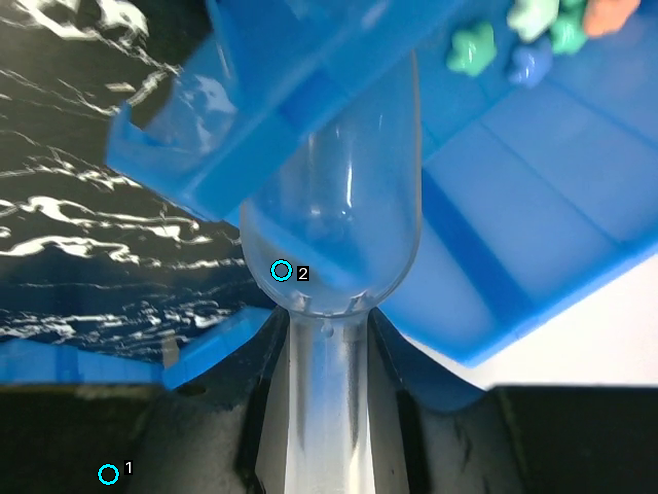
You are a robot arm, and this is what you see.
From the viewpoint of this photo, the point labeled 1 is 33 mm away.
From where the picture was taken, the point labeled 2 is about 117 mm away.
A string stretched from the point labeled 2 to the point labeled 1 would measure 84 mm.
